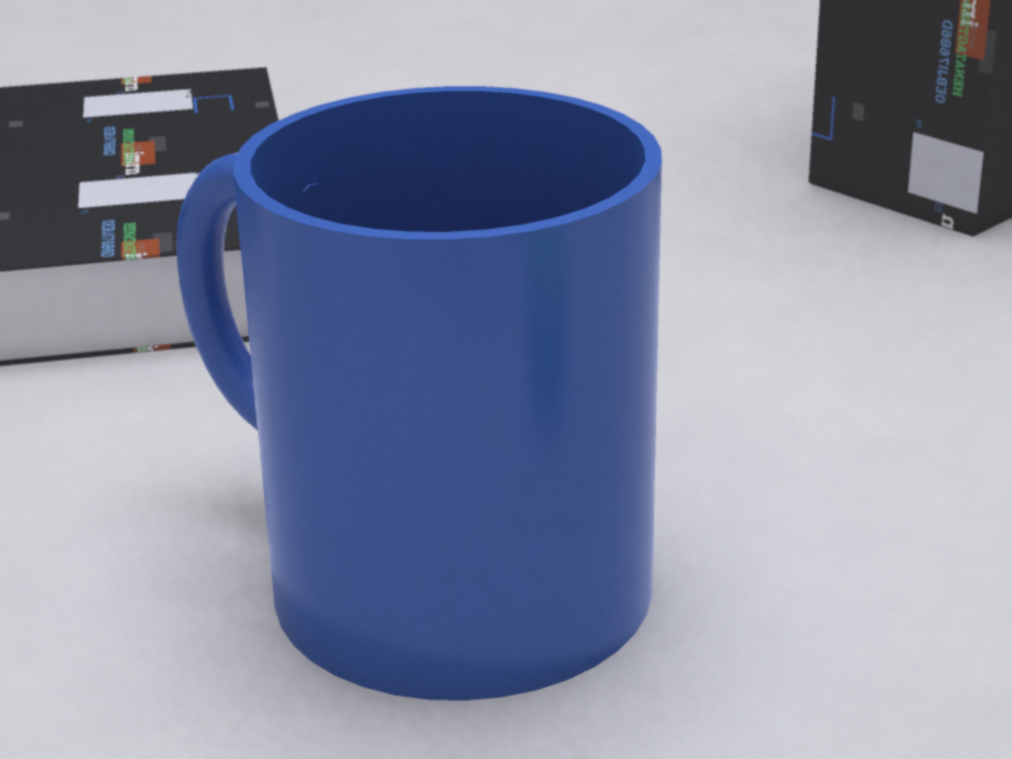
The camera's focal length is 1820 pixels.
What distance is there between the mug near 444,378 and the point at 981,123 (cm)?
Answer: 25.8
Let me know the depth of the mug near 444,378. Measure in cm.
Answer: 30.7
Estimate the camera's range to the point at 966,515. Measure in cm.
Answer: 39.2
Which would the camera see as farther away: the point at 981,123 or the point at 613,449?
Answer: point at 981,123
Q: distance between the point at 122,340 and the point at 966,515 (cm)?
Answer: 21.6
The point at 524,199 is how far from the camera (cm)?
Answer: 36.9
